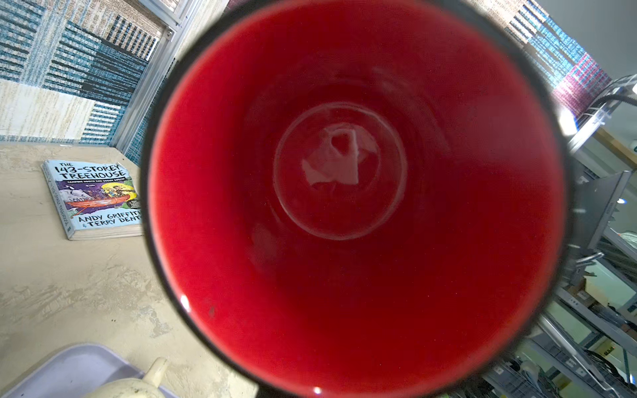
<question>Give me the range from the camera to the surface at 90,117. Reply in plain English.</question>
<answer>The surface at 90,117 appears at a camera distance of 58.9 cm.</answer>
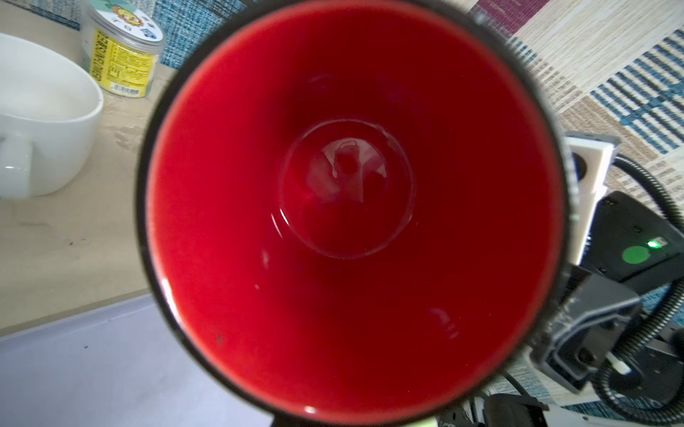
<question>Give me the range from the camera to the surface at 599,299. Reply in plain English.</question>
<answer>The surface at 599,299 appears at a camera distance of 13.1 cm.</answer>
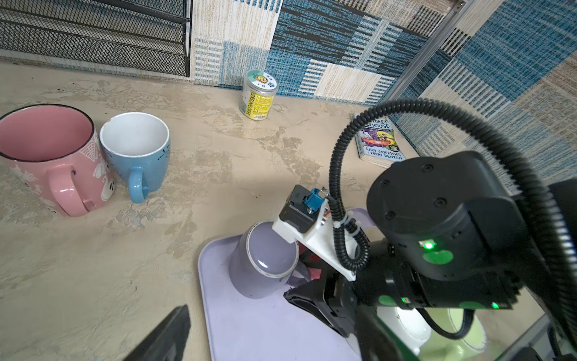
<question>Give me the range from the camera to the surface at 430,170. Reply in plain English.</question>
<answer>The surface at 430,170 appears at a camera distance of 14.5 cm.</answer>
